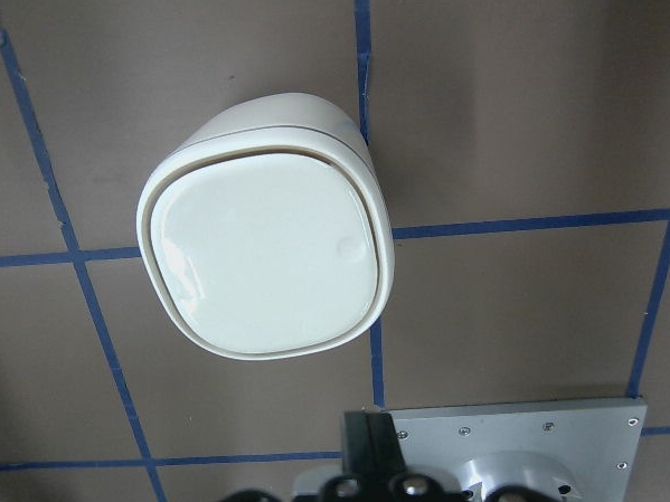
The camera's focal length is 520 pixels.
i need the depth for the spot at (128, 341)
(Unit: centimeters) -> The depth is 46.4 cm.
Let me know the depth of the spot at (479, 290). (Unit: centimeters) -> It's roughly 43.5 cm from the lens.
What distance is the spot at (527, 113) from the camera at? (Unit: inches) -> 14.4 in, roughly.
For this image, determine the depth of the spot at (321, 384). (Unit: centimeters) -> Somewhere near 48.5 cm.
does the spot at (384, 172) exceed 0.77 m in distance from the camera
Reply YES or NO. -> NO.
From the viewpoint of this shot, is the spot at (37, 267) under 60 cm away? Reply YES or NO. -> YES.
